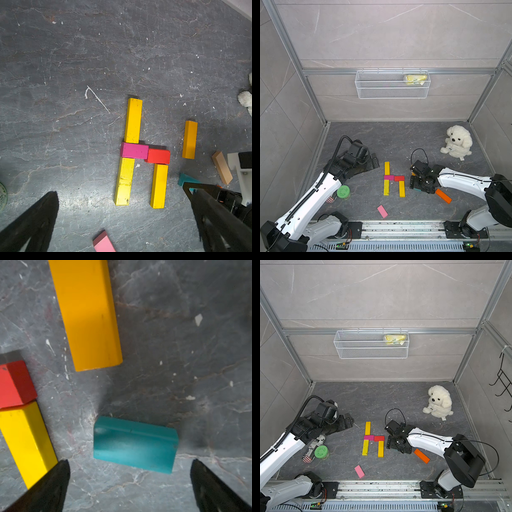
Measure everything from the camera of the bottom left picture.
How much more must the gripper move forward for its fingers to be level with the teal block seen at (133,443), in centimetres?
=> 1.1
